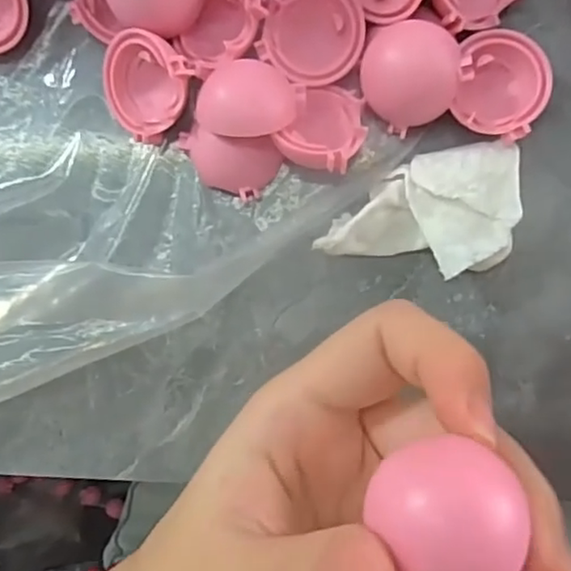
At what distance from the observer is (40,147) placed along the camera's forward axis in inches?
7.96

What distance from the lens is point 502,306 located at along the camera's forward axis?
0.651 feet

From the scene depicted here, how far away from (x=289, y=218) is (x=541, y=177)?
0.264 feet

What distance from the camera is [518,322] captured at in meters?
0.199

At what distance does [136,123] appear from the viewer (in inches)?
7.56

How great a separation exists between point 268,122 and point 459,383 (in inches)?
3.73

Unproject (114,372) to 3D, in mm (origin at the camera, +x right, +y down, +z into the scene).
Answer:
(-56, 28, 204)

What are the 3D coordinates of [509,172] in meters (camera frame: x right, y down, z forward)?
(0.067, -0.034, 0.187)

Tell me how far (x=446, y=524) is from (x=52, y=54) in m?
0.180

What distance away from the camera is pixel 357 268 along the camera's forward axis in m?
0.201

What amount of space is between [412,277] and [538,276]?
0.039 meters

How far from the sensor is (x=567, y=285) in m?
0.198

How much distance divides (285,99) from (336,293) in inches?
2.43

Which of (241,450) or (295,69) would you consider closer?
(241,450)

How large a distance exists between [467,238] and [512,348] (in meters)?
0.041

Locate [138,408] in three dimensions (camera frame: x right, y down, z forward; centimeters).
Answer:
(-4.8, 4.0, 20.5)

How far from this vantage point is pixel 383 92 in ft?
0.612

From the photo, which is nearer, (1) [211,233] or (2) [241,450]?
(2) [241,450]

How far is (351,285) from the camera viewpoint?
201mm

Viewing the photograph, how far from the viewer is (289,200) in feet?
0.656
